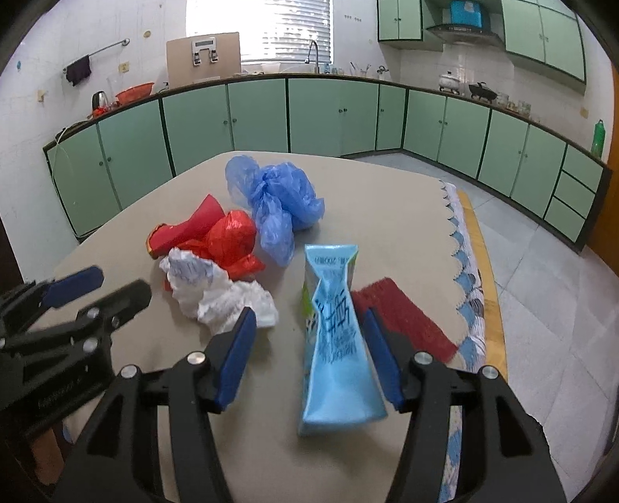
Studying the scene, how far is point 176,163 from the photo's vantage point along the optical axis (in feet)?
4.361

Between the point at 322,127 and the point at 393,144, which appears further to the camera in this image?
the point at 393,144

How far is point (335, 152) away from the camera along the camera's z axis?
6.328 feet

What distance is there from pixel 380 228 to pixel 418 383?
0.220 meters

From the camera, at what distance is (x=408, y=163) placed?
204.5 cm

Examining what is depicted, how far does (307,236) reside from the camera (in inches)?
10.19

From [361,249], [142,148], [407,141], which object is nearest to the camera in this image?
[361,249]

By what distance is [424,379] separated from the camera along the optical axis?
63mm

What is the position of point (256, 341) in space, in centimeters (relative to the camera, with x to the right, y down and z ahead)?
(-3.8, 6.4, 16.0)

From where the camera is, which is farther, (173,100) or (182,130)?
(182,130)

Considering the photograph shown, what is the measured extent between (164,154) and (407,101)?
88.79 inches

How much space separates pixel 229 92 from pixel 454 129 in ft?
6.177

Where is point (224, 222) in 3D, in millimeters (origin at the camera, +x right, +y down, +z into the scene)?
(-72, -25, 195)

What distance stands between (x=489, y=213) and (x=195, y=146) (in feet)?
6.763

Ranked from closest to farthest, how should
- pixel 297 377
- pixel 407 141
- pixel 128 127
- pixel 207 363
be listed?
pixel 207 363, pixel 297 377, pixel 128 127, pixel 407 141

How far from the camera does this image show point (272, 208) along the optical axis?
0.686 feet

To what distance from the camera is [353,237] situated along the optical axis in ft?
0.838

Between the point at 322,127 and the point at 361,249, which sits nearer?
the point at 361,249

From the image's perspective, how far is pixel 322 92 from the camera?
154.1 centimetres

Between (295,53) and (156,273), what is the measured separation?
238.5 cm

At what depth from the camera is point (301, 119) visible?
63.29 inches

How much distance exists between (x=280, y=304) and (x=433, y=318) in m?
0.123

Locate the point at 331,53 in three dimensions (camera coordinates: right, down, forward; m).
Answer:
(0.214, -2.000, 1.796)
